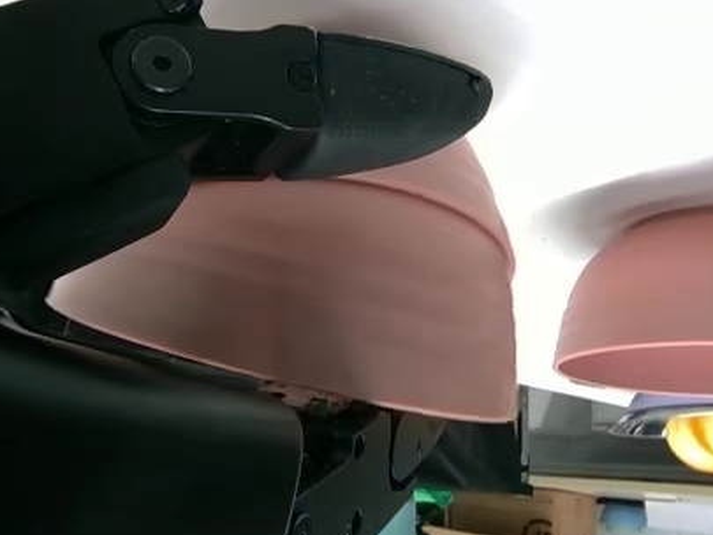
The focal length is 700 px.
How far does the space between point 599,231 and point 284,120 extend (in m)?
0.224

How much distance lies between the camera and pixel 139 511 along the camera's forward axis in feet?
0.240

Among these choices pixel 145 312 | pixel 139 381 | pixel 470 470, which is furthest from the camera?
pixel 470 470

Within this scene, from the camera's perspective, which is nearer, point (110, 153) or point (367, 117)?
point (110, 153)

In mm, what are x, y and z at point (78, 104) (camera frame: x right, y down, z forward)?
(-35, -20, 84)

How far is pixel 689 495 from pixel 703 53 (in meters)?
1.620

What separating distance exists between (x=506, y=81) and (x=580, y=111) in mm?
27

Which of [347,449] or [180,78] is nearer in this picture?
[180,78]

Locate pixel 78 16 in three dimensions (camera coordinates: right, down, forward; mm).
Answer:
(-35, -32, 84)

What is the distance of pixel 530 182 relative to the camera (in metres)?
0.250

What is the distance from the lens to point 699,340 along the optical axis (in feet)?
0.717

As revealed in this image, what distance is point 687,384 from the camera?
311 mm

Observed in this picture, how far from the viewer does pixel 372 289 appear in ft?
0.464

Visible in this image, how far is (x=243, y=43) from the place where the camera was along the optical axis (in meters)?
0.097

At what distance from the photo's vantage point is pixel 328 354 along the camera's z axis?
0.446ft

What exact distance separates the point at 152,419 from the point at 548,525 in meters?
1.901

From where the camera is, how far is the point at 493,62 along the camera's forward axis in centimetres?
17.7

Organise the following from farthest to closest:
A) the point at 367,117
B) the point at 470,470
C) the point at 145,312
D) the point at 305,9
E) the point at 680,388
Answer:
1. the point at 470,470
2. the point at 680,388
3. the point at 305,9
4. the point at 145,312
5. the point at 367,117

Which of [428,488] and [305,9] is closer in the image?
[305,9]

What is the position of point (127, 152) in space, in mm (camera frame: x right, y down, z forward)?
(-30, -15, 87)

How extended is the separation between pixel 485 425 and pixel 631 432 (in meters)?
0.400

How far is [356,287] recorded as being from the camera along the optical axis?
14.0 centimetres
